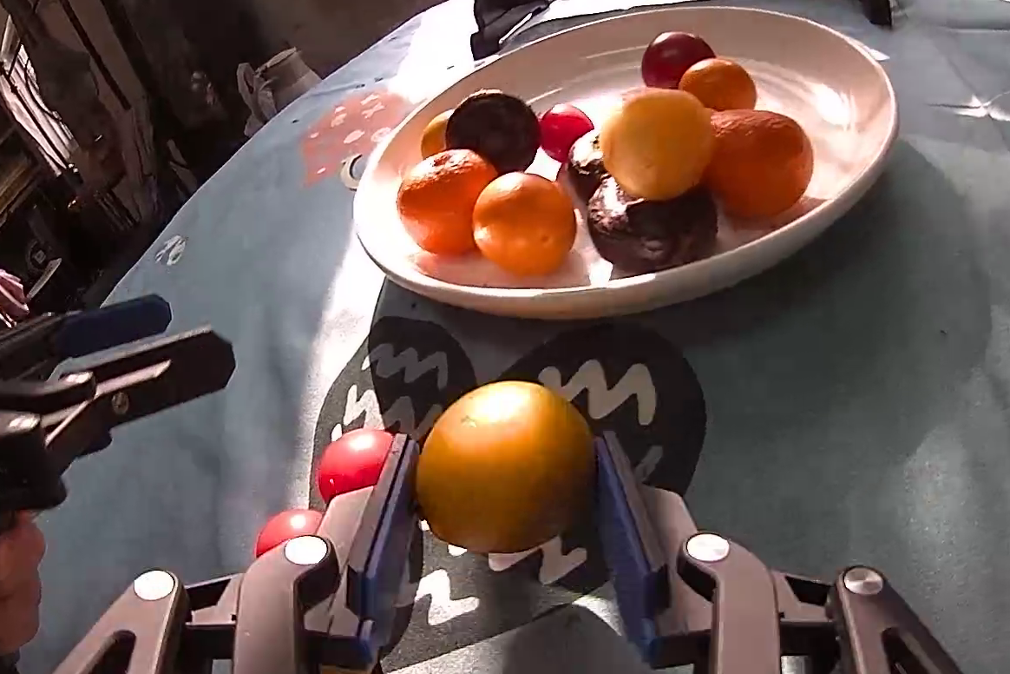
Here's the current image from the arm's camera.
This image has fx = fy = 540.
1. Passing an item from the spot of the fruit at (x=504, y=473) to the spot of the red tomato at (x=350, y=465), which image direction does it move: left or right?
Left
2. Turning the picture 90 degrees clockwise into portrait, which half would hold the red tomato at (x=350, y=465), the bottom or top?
Top
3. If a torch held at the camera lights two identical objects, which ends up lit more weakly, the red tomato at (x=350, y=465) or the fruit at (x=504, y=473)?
The red tomato
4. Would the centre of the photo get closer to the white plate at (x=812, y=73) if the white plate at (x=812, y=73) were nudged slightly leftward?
Yes
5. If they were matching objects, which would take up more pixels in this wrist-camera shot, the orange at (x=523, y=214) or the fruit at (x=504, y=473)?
The fruit
